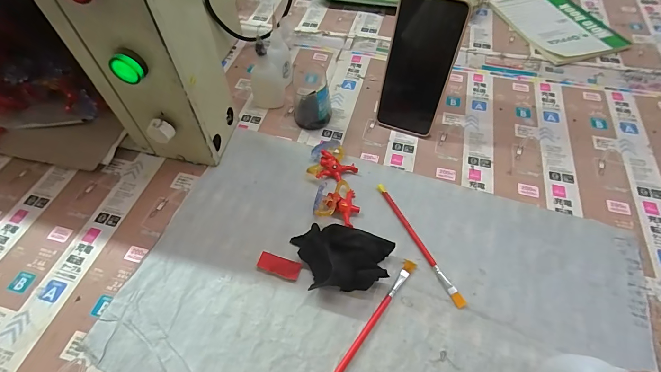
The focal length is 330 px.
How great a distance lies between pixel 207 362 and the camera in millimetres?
294

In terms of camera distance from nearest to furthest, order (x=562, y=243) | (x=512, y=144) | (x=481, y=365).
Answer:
1. (x=481, y=365)
2. (x=562, y=243)
3. (x=512, y=144)

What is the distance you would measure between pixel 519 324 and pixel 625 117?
0.35 m

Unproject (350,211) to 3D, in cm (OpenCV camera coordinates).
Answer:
(2.2, 2.8, 37.1)

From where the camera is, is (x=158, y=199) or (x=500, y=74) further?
(x=500, y=74)

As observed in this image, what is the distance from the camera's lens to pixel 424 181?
40.3 centimetres

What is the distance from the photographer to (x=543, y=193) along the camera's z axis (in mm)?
393

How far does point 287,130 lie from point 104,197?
0.23 m

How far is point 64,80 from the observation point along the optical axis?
438mm

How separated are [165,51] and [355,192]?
23.7 centimetres

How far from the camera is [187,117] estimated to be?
0.35 meters

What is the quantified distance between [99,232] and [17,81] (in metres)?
0.26

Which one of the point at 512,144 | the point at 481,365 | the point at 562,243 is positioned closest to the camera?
the point at 481,365

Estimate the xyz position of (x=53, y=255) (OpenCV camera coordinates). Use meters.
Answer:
(-0.295, 0.074, 0.356)

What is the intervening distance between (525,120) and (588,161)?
0.09 meters

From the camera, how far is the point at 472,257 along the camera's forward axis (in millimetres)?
348

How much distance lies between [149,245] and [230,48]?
1.161ft

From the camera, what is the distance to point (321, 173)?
40.1cm

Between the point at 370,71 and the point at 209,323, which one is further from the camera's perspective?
the point at 370,71

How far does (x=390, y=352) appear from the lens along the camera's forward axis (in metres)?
0.30

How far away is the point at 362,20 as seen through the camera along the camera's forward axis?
604 millimetres

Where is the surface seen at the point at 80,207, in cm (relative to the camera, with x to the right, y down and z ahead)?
(-29.0, 2.5, 38.7)

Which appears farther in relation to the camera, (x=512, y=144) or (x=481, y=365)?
(x=512, y=144)
